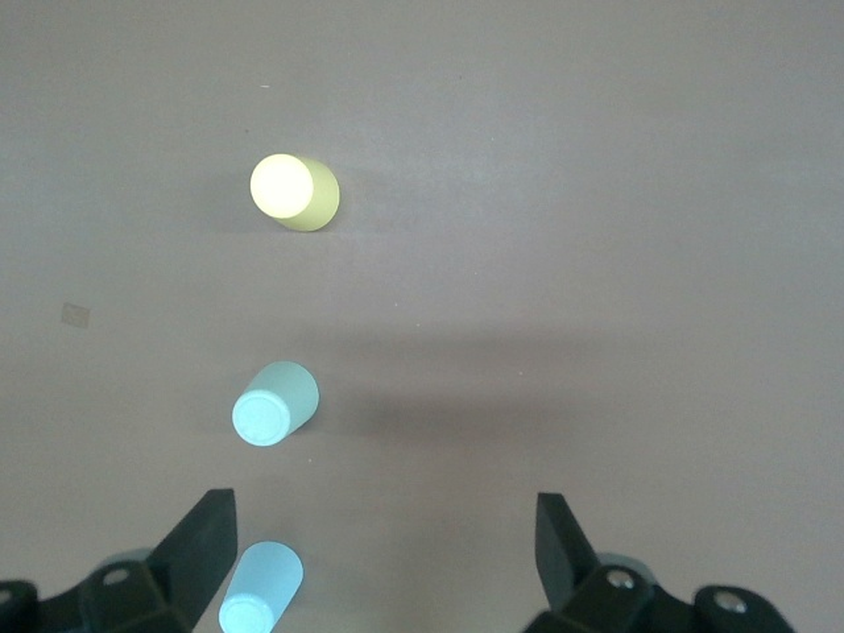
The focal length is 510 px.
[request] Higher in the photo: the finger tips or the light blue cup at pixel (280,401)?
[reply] The light blue cup at pixel (280,401).
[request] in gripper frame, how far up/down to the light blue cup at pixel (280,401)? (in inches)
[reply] Down: 2.2 in.
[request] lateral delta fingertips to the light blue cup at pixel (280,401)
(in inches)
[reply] Left: 4.9 in.
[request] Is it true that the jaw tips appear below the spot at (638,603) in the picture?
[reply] No.
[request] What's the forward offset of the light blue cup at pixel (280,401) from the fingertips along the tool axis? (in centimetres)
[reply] Approx. 31.5 cm.
